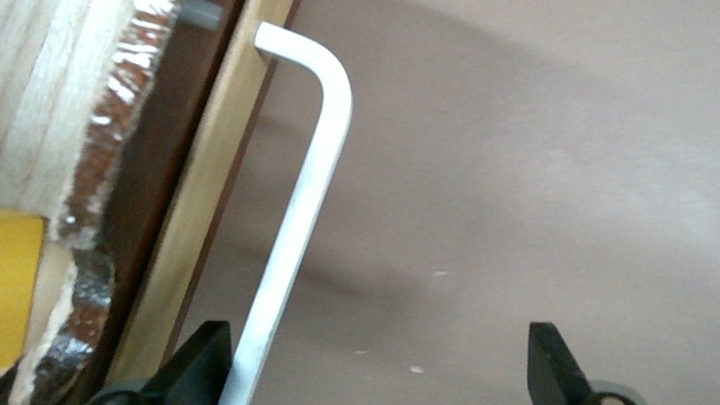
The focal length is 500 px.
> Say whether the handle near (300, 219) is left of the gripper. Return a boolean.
True
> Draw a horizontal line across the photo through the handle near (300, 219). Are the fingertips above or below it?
Below
